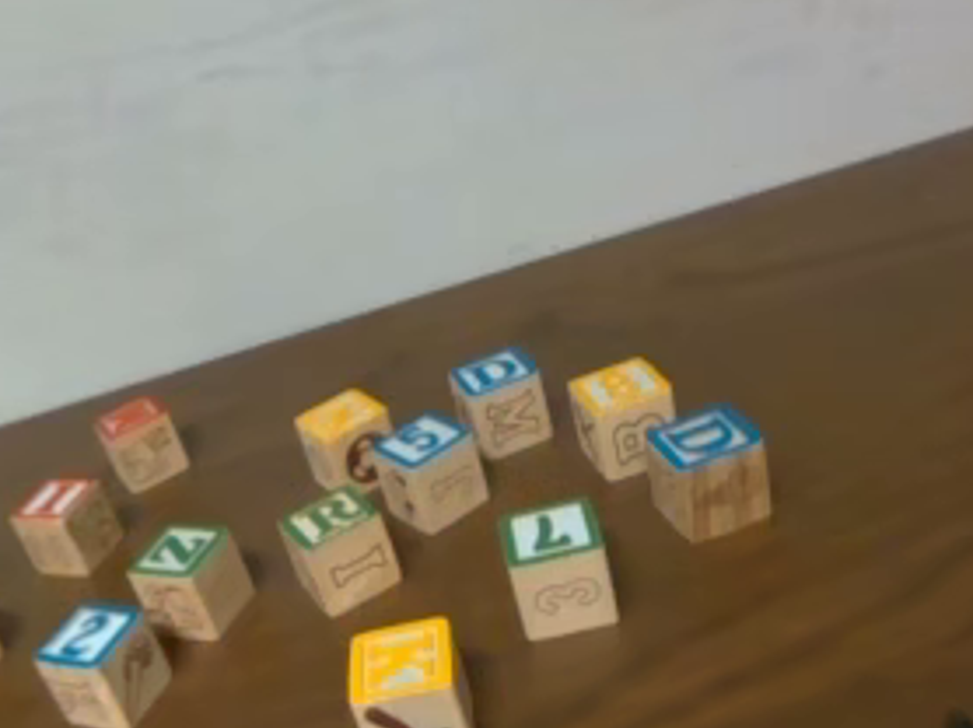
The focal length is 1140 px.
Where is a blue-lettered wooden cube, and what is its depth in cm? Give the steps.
Position in the image: (708, 446)
Endpoints: (693, 417), (727, 534)
Span in pixels = sqrt((727 - 693)^2 + (534 - 417)^2) = 122 px
Real span: about 4.1 cm
Depth = focal length * real span / span in pixels = 1140 * 4.1 / 122 = 38.3 cm
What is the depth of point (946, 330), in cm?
44.6
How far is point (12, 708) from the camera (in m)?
0.414
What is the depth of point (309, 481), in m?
0.489
